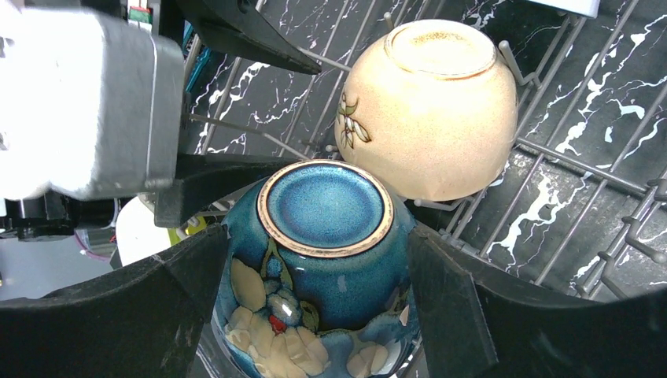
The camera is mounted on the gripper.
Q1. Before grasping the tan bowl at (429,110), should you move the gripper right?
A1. yes

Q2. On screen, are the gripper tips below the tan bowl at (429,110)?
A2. yes

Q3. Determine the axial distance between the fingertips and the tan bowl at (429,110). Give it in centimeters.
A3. 5.8 centimeters

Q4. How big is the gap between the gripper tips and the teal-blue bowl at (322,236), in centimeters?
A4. 1.1 centimeters

